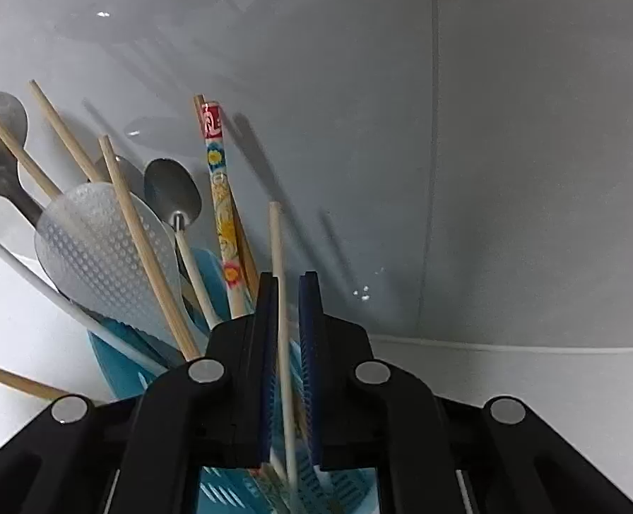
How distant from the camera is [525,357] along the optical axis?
0.957ft

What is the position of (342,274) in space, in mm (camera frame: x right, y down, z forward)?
(16, 11, 266)

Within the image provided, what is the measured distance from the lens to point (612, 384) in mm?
262

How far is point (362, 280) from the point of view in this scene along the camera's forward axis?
267mm

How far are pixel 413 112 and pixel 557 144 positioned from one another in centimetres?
6.3

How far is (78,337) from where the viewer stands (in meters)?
0.353

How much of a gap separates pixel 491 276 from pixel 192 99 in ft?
0.605

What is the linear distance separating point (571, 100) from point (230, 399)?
0.153 metres

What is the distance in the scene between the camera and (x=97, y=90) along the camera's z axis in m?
0.190

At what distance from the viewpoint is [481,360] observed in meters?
0.298

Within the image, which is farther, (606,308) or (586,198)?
(606,308)

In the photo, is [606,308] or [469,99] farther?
[606,308]

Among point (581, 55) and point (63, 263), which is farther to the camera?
point (63, 263)

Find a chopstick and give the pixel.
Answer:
[279,279]

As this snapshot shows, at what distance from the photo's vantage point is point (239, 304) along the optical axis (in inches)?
7.12

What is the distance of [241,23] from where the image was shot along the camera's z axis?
146 mm

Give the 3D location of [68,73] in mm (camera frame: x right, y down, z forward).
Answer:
(-130, -91, 185)
